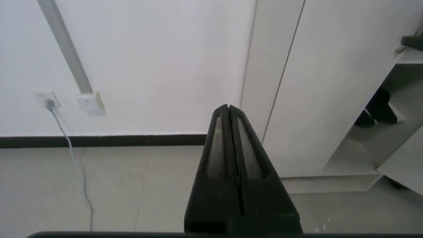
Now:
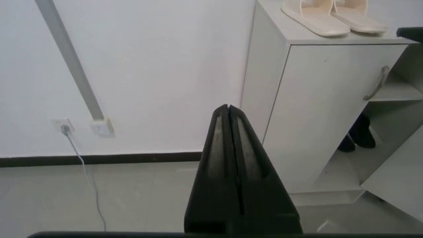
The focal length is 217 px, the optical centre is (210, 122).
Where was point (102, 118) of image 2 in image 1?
[90, 92]
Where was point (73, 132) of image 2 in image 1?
[59, 108]
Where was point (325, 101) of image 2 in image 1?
[348, 53]
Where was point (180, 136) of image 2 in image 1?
[178, 115]
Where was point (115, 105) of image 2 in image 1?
[105, 76]
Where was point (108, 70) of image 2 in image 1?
[96, 32]
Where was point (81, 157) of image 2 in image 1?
[69, 138]
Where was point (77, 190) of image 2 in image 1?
[63, 174]
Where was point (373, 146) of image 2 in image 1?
[395, 122]
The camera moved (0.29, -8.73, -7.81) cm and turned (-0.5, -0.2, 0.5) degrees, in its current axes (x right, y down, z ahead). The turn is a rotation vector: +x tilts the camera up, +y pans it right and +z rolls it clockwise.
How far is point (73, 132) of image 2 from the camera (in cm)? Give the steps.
Same point in image 1: (59, 108)
Lens distortion: small
With the camera's turn undone = (59, 108) rotated by (0.5, 0.2, -0.5) degrees = (60, 107)
Shift in y = 107 - 132 = -25 px
Pixels from centre = 107 - 122 = -15 px
Depth = (focal length * move down - pixels from centre * move ahead) / shift = (217 * (-8.73) - (-15) * (-7.81)) / (-25) = (-1894.41 - 117.15) / (-25) = -2011.56 / (-25) = 80.5 cm
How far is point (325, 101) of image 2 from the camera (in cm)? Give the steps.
Same point in image 1: (348, 53)
Lens distortion: small
With the camera's turn undone = (348, 53) rotated by (0.5, 0.2, -0.5) degrees = (349, 50)
Shift in y = 50 - 101 = -51 px
Pixels from centre = 50 - 122 = -72 px
Depth = (focal length * move down - pixels from centre * move ahead) / shift = (217 * (-8.73) - (-72) * (-7.81)) / (-51) = (-1894.41 - 562.32) / (-51) = -2456.73 / (-51) = 48.2 cm
